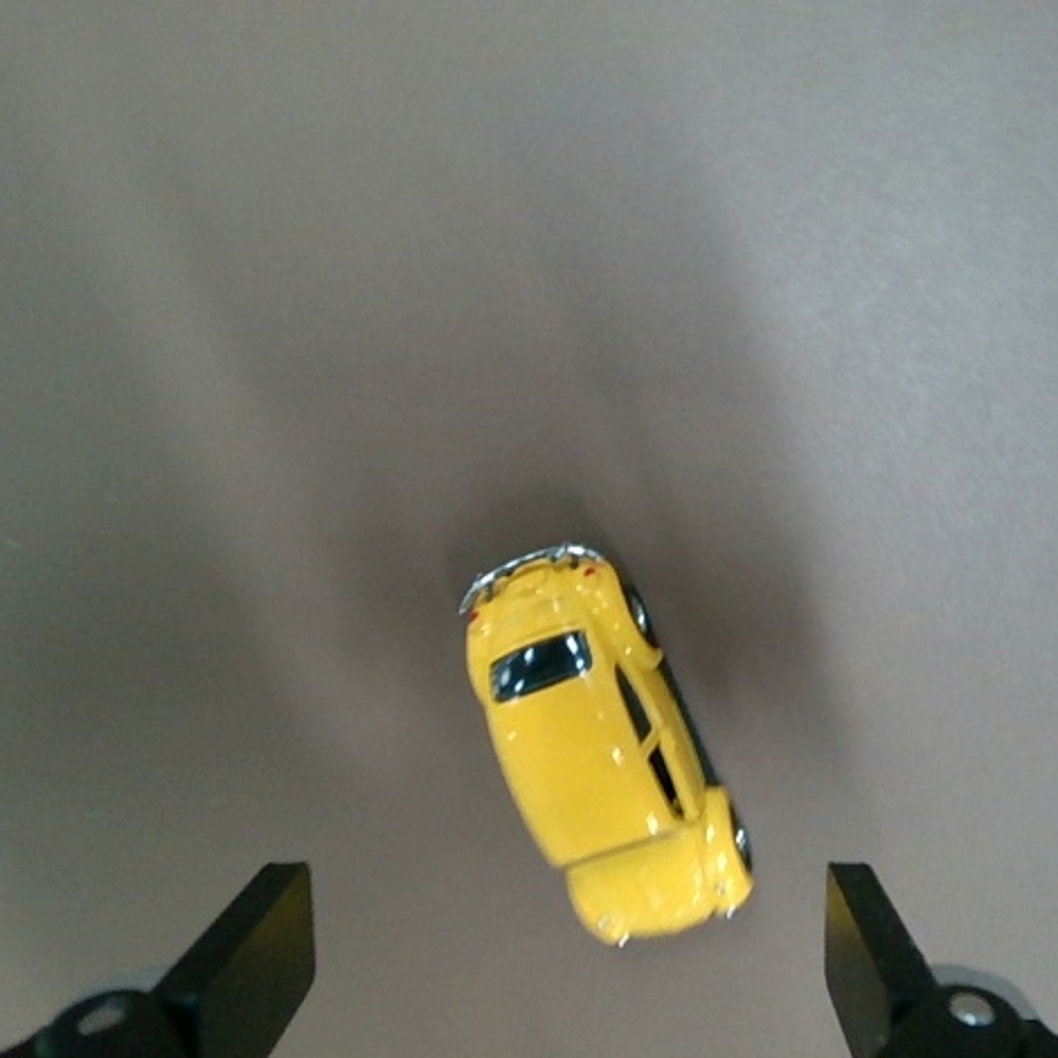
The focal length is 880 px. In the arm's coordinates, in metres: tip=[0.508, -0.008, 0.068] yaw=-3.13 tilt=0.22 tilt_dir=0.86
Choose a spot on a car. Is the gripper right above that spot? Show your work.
Car: pixel (593, 748)
Where the gripper would land: (608, 769)
Gap right in the image: about -0.004 m
Gap up in the image: about 0.005 m
Image right, in the arm's axes = (cos(yaw), sin(yaw)) = (cos(-3.13), sin(-3.13)) = (-1.000, -0.012)
Image up, in the arm's axes = (-sin(yaw), cos(yaw)) = (0.012, -1.000)
Move = gap right * image right + gap up * image up = -0.004 * (-1.000, -0.012) + 0.005 * (0.012, -1.000) = (0.004, -0.005) m
New position = tip + move = (0.508, -0.008) + (0.004, -0.005) = (0.512, -0.013) m
Distance to move = sqrt(0.004^2 + (-0.005)^2) = 0.006 m
Lined up (within 0.02 m)? 0.006 < 0.02, so yes
